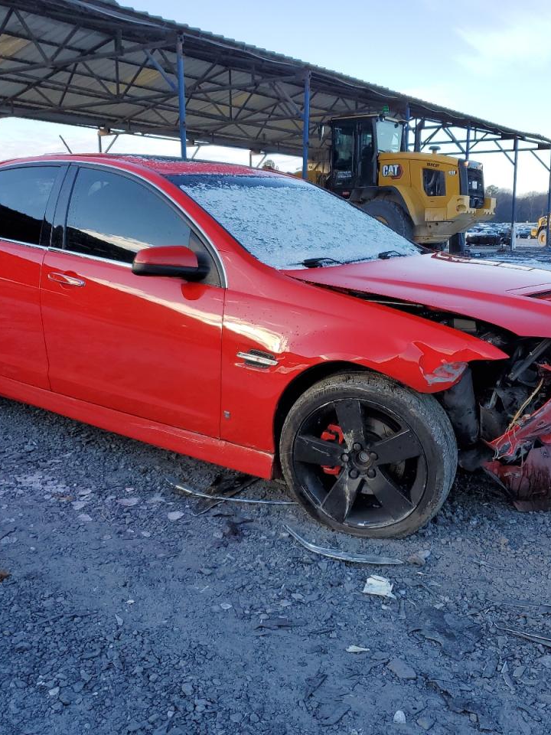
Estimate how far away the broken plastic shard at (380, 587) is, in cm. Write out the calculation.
Endpoints: (363, 587), (392, 587)
Real size ~ 10.9 cm
Size in pixels = 392 - 363 = 29 px
Focal length ~ 660 px
Depth = focal length * real size / size in pixels = 660 * 10.9 / 29 = 248.1 cm
